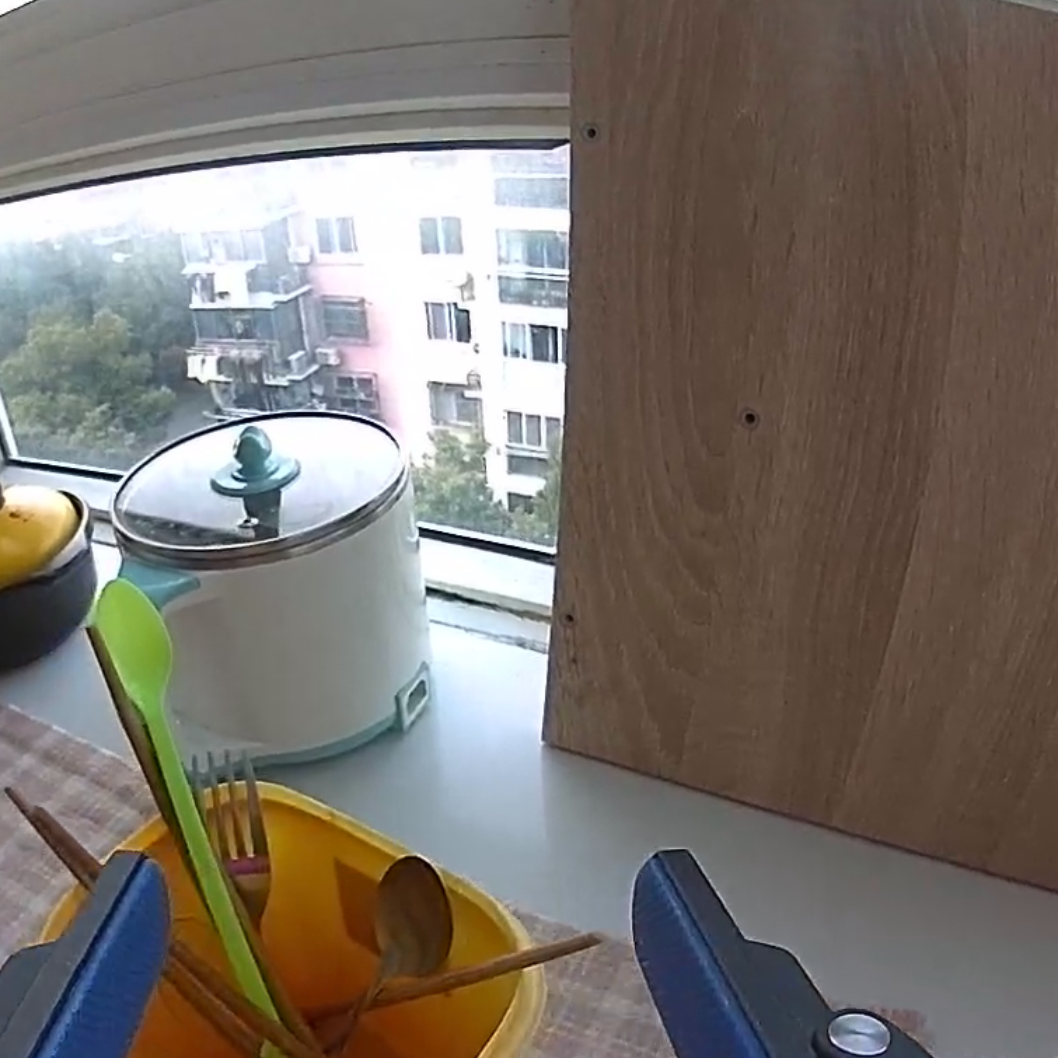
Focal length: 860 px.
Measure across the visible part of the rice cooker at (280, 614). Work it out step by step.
Real size: about 19.0 cm
Edges: (248, 421), (305, 761)
Apparent size = sqrt((305 - 248)^2 + (761 - 421)^2) = 345 px
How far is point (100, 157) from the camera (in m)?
0.518
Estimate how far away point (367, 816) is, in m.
0.463
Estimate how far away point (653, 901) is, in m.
0.108
